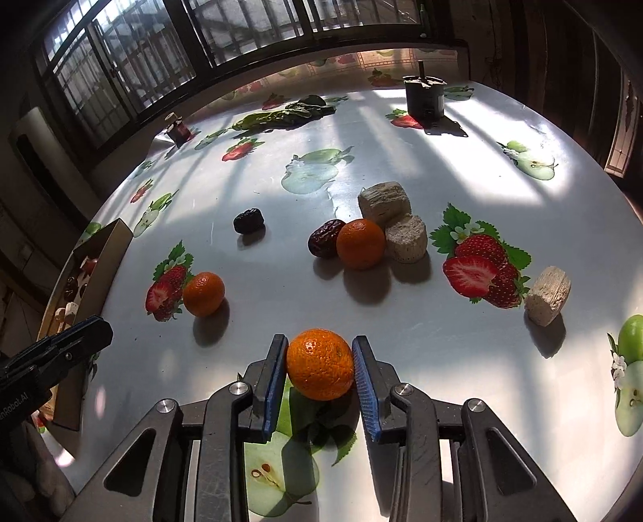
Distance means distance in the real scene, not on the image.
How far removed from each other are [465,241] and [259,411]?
6.35 inches

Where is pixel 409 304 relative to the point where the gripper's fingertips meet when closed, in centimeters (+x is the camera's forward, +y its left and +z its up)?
(0.8, -5.3, 2.1)

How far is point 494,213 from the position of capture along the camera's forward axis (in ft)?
0.509

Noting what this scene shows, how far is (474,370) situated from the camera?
10.5 cm

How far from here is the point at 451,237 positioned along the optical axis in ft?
0.508

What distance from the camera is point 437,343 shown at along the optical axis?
0.120 meters

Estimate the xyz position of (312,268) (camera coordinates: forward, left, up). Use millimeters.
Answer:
(170, 3, 6)

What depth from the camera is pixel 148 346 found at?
0.168 meters

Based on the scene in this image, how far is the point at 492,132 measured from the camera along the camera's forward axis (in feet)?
0.730

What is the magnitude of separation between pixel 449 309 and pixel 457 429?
8.0cm

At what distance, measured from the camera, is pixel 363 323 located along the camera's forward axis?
0.456 ft

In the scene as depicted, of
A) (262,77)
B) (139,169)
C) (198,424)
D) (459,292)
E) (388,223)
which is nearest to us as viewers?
(198,424)

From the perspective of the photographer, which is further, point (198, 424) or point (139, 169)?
point (139, 169)

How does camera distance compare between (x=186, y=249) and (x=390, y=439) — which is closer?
(x=390, y=439)

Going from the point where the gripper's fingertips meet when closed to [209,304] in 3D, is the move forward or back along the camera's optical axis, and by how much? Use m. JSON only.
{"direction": "forward", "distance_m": 0.026}

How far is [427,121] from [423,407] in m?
0.344

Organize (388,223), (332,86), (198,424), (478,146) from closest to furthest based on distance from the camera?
(198,424), (388,223), (478,146), (332,86)

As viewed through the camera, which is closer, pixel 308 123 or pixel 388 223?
pixel 388 223

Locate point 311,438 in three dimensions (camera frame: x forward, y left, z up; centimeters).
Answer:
(10.9, 0.3, -8.4)

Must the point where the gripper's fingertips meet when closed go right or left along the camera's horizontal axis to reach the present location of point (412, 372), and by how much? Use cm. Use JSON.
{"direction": "right", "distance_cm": 4.8}

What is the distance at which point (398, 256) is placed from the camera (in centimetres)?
14.8

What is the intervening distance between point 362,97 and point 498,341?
0.457 meters

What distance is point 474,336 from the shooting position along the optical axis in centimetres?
11.5

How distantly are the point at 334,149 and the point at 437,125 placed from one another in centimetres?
14.8

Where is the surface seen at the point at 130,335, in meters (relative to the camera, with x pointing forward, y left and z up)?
(0.181, 0.179, -0.056)

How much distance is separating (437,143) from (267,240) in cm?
21.7

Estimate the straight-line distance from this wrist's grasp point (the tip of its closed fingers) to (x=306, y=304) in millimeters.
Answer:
33
